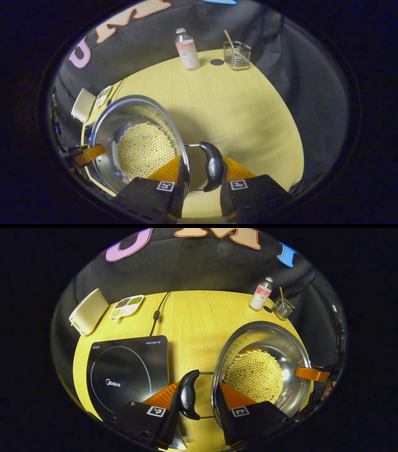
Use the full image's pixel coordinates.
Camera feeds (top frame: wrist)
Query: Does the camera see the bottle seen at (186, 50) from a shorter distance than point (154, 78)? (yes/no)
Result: yes
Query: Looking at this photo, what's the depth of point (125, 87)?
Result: It's roughly 39.1 cm from the lens.
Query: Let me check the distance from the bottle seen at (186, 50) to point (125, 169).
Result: About 44.1 cm apart.
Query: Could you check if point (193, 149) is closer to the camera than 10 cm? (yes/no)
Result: no
